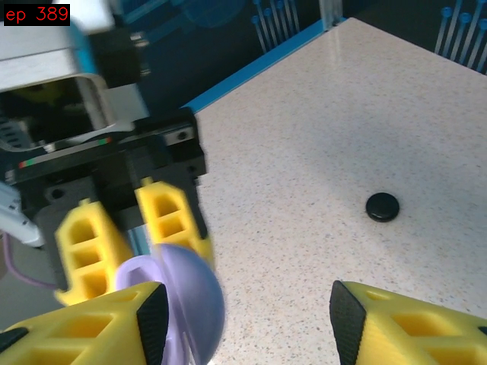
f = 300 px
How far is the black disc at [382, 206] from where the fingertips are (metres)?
0.416
